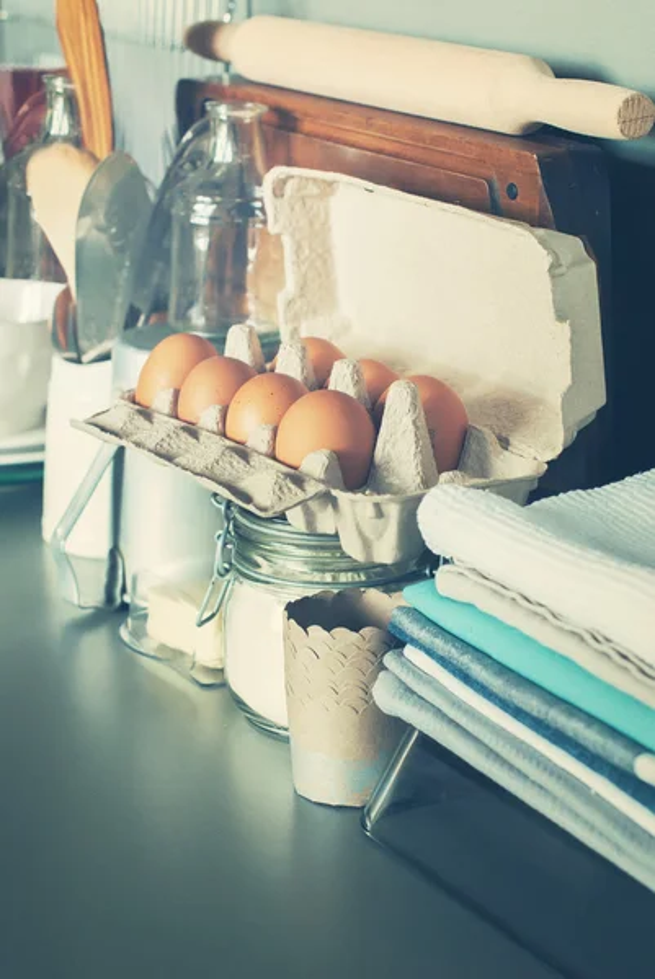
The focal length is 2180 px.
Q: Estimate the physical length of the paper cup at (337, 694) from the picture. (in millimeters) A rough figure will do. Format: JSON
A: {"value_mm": 98}
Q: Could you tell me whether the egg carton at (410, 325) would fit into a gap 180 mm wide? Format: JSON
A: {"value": false}
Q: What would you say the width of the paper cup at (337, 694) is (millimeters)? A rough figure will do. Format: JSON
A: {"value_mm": 55}
